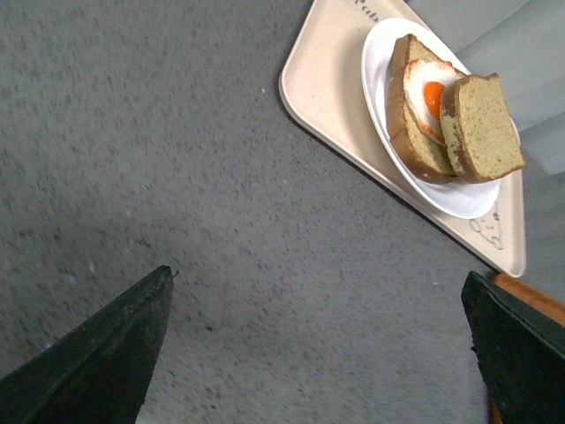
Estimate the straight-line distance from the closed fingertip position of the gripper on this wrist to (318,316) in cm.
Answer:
15.9

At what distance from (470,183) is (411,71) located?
0.403 feet

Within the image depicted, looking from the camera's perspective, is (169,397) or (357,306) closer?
(169,397)

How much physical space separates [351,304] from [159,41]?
0.238 meters

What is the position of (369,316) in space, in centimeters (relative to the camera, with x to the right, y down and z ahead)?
(6.9, 7.9, 27.9)

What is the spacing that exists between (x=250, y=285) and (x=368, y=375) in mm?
118

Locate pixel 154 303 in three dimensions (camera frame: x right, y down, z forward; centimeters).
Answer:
(-3.1, 2.1, 8.6)

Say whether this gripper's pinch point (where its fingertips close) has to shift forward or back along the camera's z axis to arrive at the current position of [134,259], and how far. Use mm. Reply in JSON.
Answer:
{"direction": "forward", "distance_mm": 93}

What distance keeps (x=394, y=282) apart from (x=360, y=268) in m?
0.041

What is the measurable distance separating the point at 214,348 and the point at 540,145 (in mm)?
610

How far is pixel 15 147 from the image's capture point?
0.587 feet

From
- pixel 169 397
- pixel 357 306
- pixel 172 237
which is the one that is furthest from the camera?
pixel 357 306

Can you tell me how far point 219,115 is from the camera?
0.835 ft

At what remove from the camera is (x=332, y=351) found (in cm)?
25.0

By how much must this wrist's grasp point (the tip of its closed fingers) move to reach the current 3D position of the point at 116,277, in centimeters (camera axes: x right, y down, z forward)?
(-9.9, 1.4, 8.5)

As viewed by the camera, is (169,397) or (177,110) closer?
(169,397)

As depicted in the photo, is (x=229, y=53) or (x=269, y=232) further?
(x=229, y=53)

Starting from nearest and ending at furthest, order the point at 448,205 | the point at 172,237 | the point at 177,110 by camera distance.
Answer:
the point at 172,237, the point at 177,110, the point at 448,205

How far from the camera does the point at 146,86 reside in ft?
0.751

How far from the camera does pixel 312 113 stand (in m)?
0.305

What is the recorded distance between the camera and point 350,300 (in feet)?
0.891

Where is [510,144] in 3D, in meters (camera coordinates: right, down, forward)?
(0.251, -0.080, 0.384)

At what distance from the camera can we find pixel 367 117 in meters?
0.348

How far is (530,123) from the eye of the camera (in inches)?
20.64

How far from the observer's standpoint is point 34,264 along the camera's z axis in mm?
169

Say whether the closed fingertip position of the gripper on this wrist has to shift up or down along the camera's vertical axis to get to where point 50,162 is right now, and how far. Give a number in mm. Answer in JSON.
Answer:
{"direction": "up", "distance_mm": 47}

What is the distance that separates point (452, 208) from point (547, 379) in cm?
28.1
